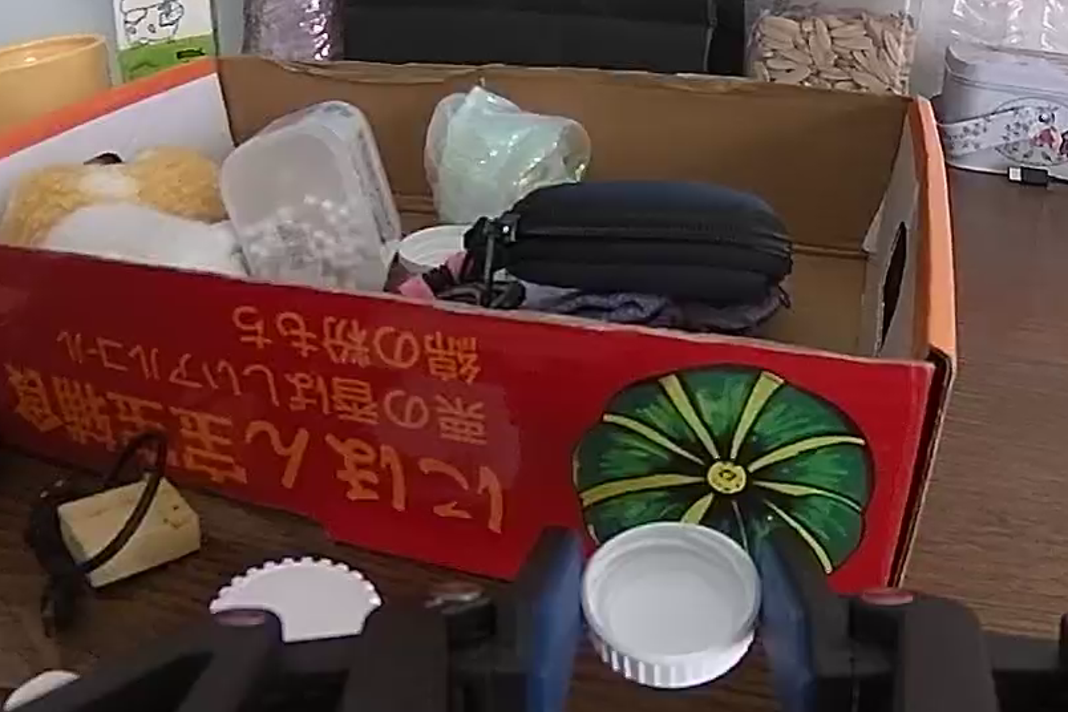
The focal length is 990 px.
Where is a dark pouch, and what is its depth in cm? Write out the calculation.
Position in the image: (702, 243)
Edge pixels: (626, 292), (638, 180)
Apparent size = √((638 - 626)² + (292 - 180)²) = 113 px
Actual size ≈ 2.7 cm
Depth = focal length · actual size / apparent size = 990 · 2.7 / 113 = 23.7 cm
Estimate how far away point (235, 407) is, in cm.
21.2
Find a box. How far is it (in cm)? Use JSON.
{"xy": [428, 429], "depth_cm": 20.1}
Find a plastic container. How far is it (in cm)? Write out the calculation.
Position in the image: (834, 4)
Edge pixels: (746, 4), (921, 16)
Apparent size = √((921 - 746)² + (16 - 4)²) = 175 px
Actual size ≈ 10.2 cm
Depth = focal length · actual size / apparent size = 990 · 10.2 / 175 = 57.7 cm
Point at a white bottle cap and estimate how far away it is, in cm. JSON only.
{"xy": [664, 591], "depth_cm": 12.1}
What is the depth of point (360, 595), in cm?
19.0
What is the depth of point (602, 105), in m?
0.40
